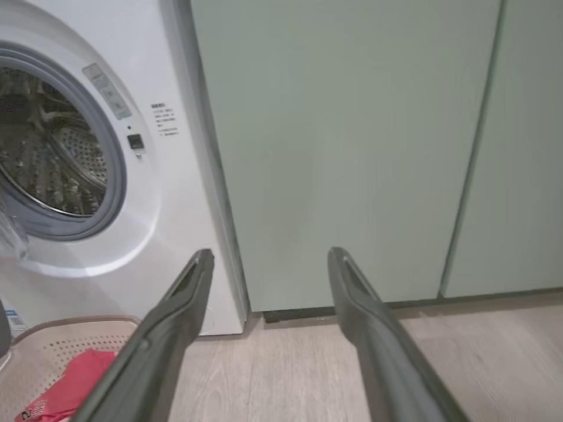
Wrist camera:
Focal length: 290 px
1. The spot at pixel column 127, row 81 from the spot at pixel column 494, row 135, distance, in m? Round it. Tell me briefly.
Roughly 0.58 m.
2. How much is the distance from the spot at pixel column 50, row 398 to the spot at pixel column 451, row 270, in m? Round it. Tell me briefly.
Looks like 0.82 m.
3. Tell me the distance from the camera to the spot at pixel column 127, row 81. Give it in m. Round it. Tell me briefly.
About 0.42 m.
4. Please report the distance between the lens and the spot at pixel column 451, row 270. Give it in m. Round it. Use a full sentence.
The spot at pixel column 451, row 270 sits about 0.61 m away.
